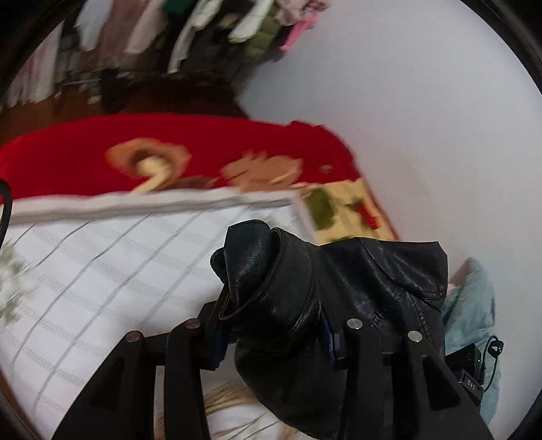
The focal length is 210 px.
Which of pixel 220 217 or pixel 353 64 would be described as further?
pixel 353 64

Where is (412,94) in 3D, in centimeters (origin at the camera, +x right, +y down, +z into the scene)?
(71.9, -69.3, 72.2)

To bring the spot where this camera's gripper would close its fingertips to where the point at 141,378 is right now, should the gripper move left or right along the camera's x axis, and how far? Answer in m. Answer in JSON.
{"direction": "left", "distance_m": 0.044}

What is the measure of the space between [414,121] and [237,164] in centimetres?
94.3

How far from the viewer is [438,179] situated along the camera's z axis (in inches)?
30.94

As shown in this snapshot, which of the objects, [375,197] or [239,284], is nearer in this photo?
[239,284]

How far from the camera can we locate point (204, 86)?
4.504 feet

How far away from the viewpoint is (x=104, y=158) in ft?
0.88

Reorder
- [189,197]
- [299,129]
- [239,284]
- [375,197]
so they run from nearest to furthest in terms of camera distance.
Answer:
[239,284], [189,197], [299,129], [375,197]

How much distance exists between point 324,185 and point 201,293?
1.881ft

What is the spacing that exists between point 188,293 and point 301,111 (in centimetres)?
125.6

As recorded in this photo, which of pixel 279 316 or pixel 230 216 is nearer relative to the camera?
pixel 279 316

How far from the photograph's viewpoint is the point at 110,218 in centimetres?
25.3

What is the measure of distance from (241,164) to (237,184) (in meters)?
0.07

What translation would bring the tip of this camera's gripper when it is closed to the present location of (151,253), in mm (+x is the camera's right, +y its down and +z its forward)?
(-186, 2, 148)

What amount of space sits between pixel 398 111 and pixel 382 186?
0.43 metres

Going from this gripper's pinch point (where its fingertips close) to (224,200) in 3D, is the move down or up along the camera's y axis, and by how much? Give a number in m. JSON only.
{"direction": "up", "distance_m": 0.091}

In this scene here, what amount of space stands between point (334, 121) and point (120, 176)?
1129 millimetres

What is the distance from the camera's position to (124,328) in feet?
0.66

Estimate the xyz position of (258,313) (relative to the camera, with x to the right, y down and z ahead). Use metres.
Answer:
(-0.006, 0.035, 0.081)

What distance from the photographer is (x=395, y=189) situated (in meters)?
0.96

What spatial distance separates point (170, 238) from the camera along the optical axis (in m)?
0.31

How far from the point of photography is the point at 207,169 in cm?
41.3

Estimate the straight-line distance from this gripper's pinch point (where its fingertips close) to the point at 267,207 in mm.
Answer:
363

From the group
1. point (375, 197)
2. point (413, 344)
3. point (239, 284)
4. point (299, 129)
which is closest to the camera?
point (413, 344)

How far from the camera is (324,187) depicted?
0.72m

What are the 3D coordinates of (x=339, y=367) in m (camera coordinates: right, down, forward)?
(0.026, 0.054, 0.065)
